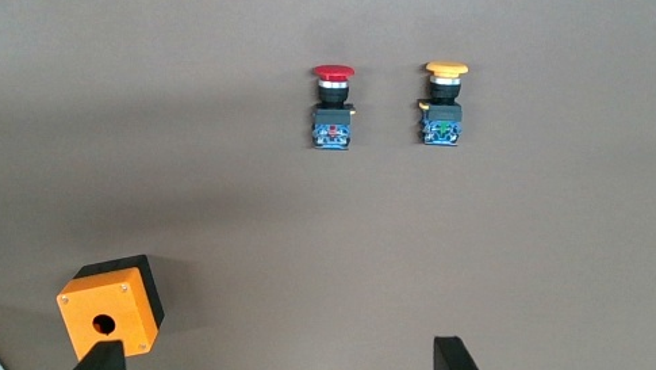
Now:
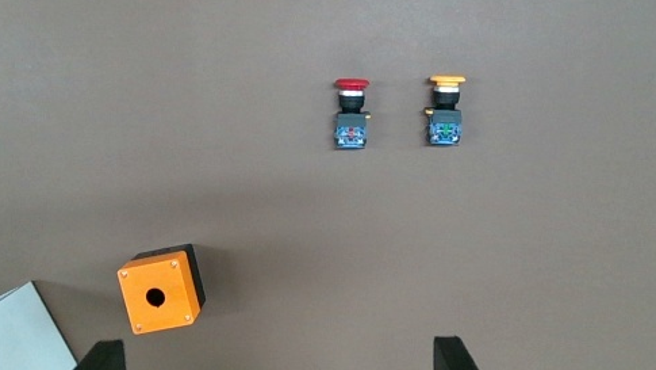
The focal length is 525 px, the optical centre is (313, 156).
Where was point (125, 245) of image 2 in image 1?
[65, 258]
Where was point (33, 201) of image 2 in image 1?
out of view
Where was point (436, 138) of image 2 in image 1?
[431, 138]
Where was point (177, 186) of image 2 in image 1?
[126, 190]
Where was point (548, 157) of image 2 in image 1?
[554, 156]
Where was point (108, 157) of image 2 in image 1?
[39, 157]
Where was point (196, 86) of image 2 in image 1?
[144, 71]
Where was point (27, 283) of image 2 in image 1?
out of view
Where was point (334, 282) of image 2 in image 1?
[311, 293]
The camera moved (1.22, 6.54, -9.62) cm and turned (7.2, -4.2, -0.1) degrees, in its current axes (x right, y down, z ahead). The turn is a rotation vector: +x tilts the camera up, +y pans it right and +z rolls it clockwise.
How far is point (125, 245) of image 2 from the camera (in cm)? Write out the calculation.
Same point in image 1: (65, 258)
Lens distortion: small
With the camera's turn undone = (65, 258) rotated by (-7.2, 4.2, 0.1) degrees = (103, 324)
Shift in y = 324 − 245 = 79 px
Pixels from centre = 324 − 156 = 168 px
Depth = (focal length × move down − pixels from centre × move ahead) / shift = (525 × 6.54 − 168 × (-9.62)) / 79 = (3433.5 − (-1616.16)) / 79 = 5049.66 / 79 = 63.9 cm
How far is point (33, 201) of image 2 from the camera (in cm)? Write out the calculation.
Same point in image 1: out of view, so can't triangulate
Depth ≈ 64.1 cm
